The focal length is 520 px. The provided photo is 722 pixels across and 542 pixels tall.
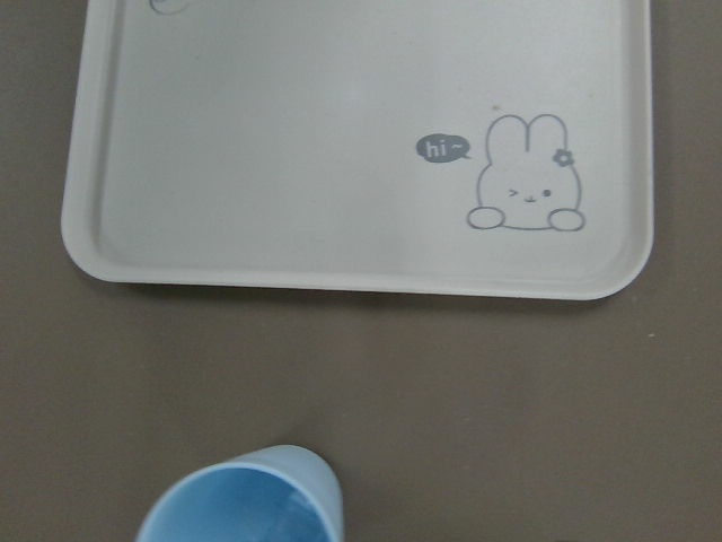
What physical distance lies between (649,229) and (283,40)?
222 millimetres

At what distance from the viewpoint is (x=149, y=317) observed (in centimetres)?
28.4

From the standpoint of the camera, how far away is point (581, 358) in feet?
0.87

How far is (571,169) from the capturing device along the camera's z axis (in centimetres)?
27.6

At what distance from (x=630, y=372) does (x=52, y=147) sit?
0.34 m

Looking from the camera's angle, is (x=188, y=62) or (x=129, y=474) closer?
(x=129, y=474)

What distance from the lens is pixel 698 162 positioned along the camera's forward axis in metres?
0.27

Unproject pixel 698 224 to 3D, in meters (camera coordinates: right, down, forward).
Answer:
(0.173, -0.023, 0.268)

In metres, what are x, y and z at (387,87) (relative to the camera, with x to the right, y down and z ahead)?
(0.014, -0.101, 0.289)

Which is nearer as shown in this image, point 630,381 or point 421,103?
point 630,381

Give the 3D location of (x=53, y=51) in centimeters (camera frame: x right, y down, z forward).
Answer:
(-18.3, -12.9, 30.9)

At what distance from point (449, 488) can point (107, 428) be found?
0.599 ft

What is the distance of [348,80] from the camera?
0.29m

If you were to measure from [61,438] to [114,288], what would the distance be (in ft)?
0.28

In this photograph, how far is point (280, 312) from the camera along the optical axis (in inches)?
11.00

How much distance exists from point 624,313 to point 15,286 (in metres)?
0.33

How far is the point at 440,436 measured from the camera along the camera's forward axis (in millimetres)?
266

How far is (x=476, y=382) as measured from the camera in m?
0.27

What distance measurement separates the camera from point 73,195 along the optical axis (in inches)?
11.35

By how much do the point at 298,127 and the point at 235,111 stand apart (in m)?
0.04
